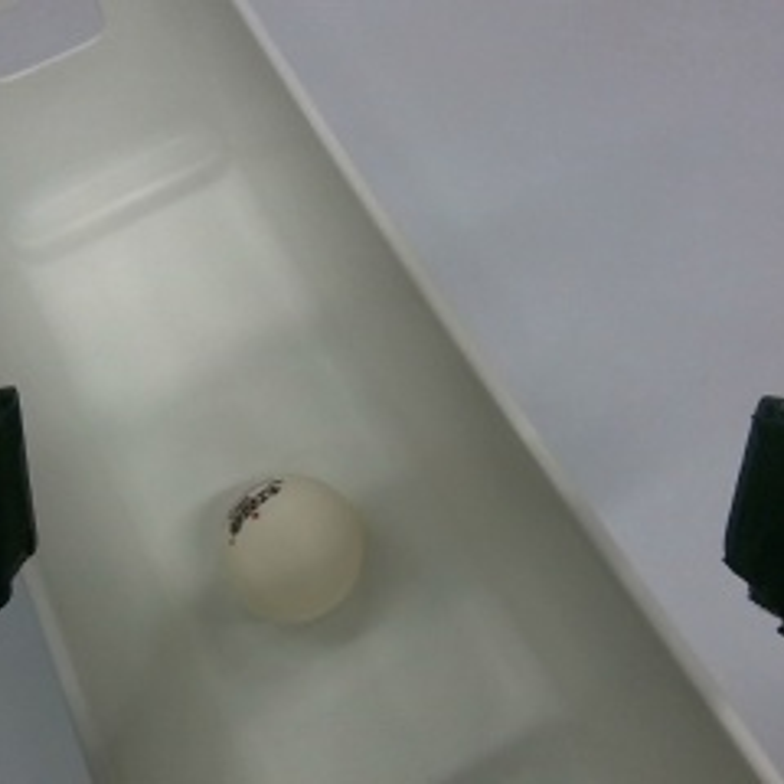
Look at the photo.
is the white ball near <295, 547> over 2.1 cm wide Answer: Yes.
What is the depth value of the white ball near <295, 547>? A rough figure will do. Answer: Around 18 cm.
